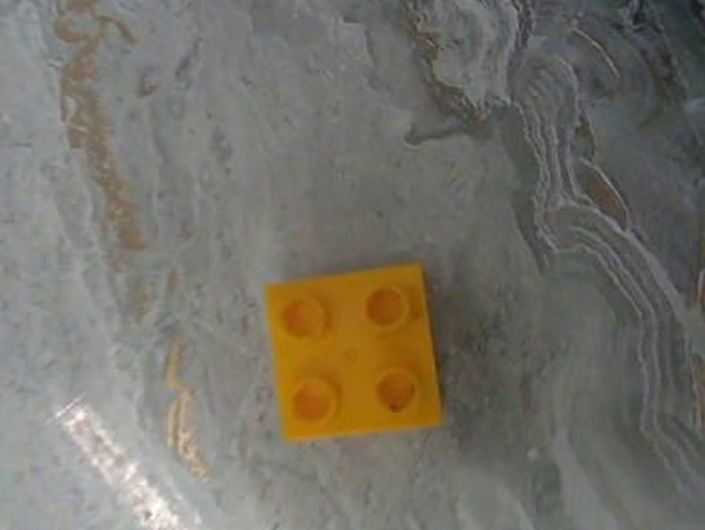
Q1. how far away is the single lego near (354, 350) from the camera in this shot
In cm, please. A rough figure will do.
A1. 14

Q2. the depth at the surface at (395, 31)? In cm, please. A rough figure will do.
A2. 16

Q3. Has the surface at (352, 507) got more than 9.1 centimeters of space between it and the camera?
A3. Yes

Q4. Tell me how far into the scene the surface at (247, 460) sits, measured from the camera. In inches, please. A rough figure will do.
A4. 6

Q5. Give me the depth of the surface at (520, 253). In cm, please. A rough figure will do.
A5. 15

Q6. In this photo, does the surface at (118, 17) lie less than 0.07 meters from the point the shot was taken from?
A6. No

